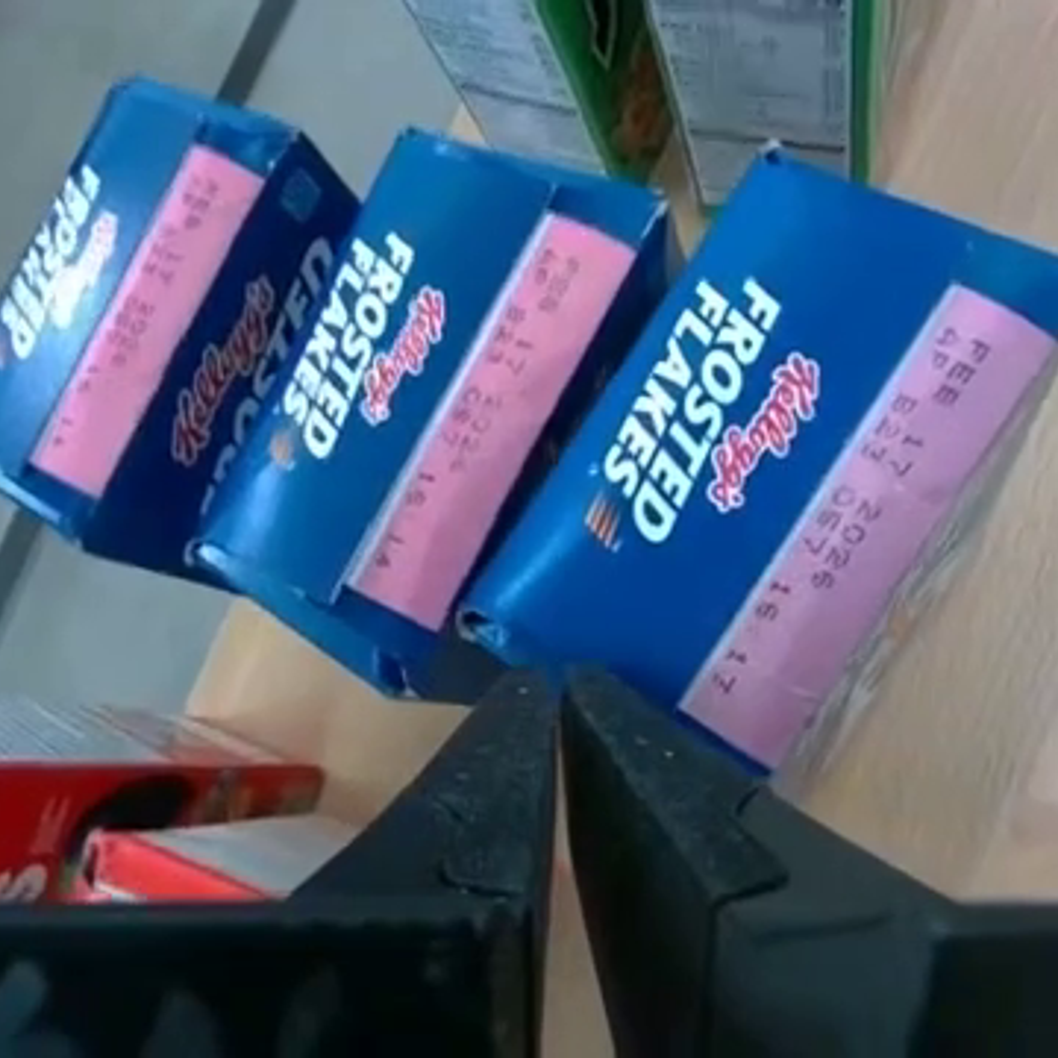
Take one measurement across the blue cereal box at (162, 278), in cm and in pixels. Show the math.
Actual span ≈ 6.9 cm
Edges: (51, 524), (240, 109)
Apparent span = √((240 - 51)² + (524 - 109)²) = 456 px
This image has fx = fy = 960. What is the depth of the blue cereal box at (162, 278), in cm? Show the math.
Depth = focal length · actual span / apparent span = 960 · 6.9 / 456 = 14.5 cm
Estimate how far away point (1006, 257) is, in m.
0.100
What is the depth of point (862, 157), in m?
0.198
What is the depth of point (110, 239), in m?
0.146
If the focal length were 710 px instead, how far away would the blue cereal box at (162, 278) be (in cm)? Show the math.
Depth = focal length · actual span / apparent span = 710 · 6.9 / 456 = 10.7 cm
